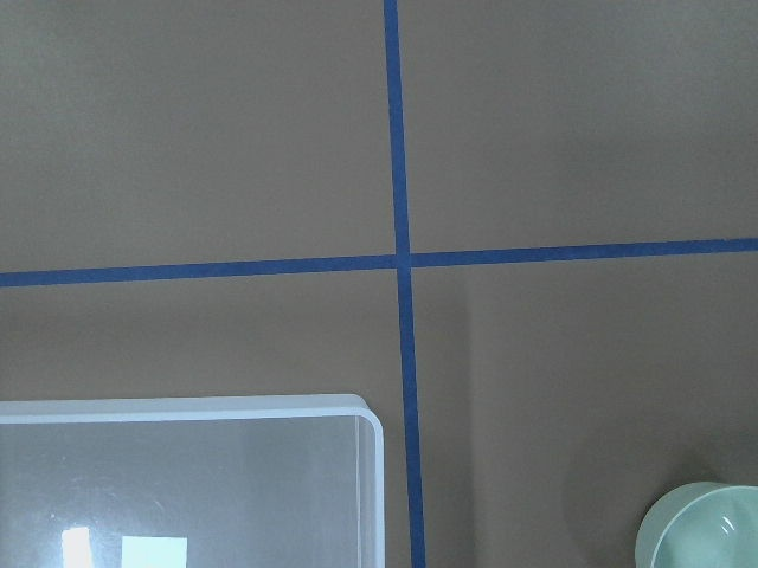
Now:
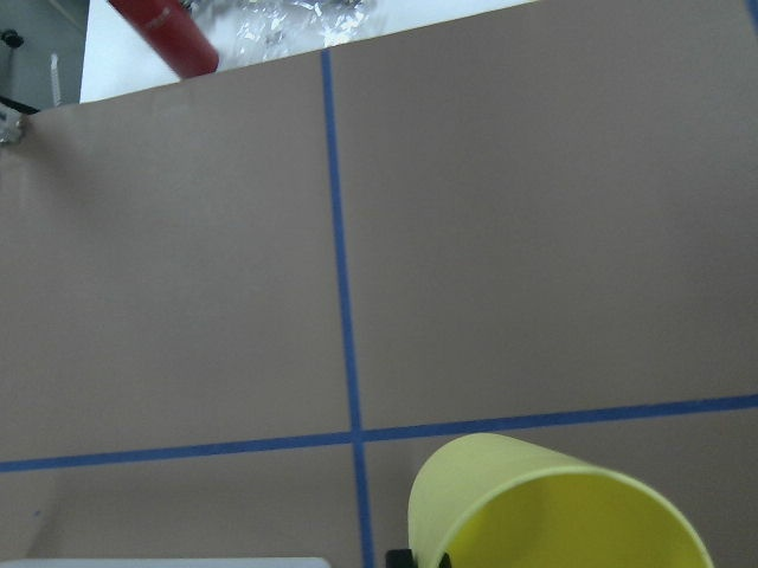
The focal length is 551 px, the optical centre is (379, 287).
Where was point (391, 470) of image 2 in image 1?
[442, 299]
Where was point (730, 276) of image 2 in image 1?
out of view
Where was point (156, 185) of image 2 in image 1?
out of view
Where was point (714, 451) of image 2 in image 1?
out of view
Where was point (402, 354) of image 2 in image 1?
[460, 168]
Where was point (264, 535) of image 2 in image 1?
[287, 369]
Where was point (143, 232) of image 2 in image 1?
out of view
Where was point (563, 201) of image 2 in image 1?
out of view
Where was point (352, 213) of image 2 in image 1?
out of view
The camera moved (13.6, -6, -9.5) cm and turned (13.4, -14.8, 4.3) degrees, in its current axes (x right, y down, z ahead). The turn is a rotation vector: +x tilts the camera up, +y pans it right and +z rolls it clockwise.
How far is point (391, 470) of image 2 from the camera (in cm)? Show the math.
Same point in image 1: (442, 299)
Lens distortion: small
Without the rotation = (442, 299) rotated by (-13.4, 14.8, -4.3) degrees = (605, 426)
Parallax in x = 605 − 391 = 214 px
Pixels from centre = 605 − 379 = 226 px
Depth = (focal length × move right − pixels from centre × move ahead) ÷ parallax = (551 × 13.6 − 226 × (-9.5)) ÷ 214 = (7493.6 − (-2147)) ÷ 214 = 9640.6 ÷ 214 = 45.0 cm
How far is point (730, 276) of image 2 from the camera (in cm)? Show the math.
Same point in image 1: out of view, so can't triangulate
Depth ≈ 43.2 cm
